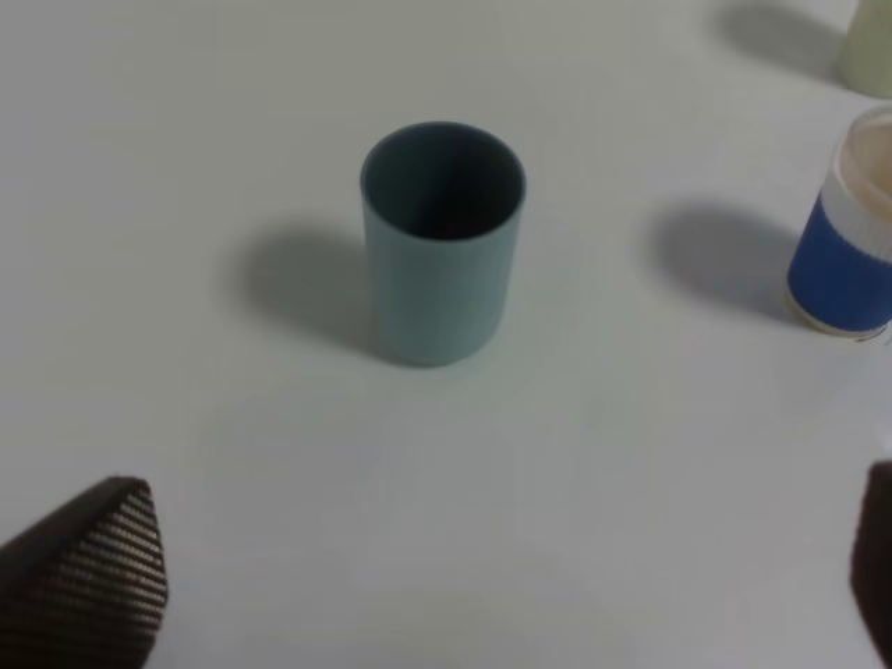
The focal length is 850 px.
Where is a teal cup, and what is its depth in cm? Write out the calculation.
Location: (443, 187)
Endpoints: (443, 123), (443, 364)
Span in the image = 364 − 123 = 241 px
True span ≈ 10.8 cm
Depth = focal length × true span ÷ span in the image = 850 × 10.8 ÷ 241 = 38.1 cm
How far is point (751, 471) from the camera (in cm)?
36.4
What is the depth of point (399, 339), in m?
0.384
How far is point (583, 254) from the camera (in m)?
0.442
